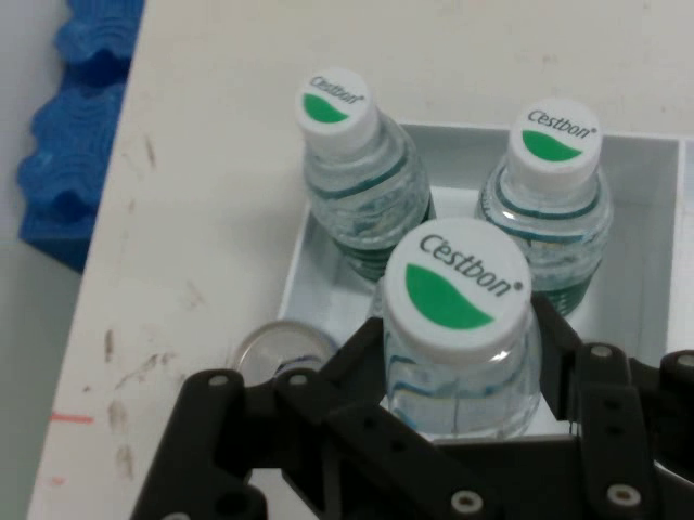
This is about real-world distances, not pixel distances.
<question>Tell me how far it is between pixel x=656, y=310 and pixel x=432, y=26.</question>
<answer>Estimated: 26.9 centimetres.</answer>
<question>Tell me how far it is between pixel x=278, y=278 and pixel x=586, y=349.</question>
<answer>Estimated: 31.0 centimetres.</answer>
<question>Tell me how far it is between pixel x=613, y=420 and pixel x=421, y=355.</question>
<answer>Estimated: 5.1 centimetres.</answer>
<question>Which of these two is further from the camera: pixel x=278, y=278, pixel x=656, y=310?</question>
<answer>Pixel x=278, y=278 lies farther out.</answer>
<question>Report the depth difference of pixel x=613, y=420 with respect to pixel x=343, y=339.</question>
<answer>That's about -30.2 centimetres.</answer>
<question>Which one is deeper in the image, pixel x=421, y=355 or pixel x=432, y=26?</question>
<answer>My answer is pixel x=432, y=26.</answer>
